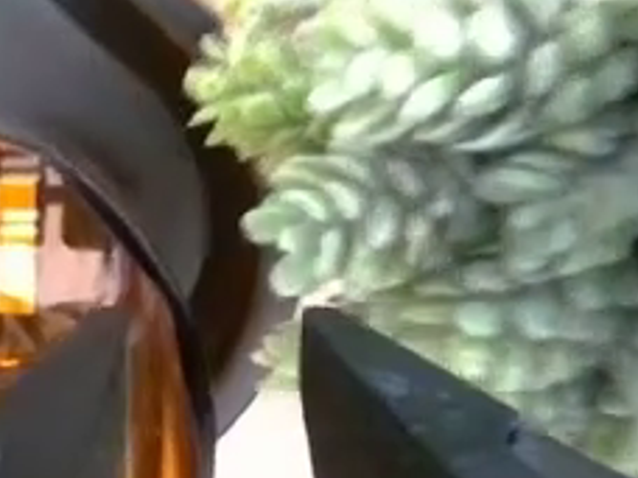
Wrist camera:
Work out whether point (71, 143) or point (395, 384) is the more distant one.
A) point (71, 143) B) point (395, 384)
A
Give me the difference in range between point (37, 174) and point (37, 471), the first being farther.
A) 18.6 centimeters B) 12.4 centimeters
B
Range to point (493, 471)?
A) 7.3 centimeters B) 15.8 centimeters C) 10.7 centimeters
A
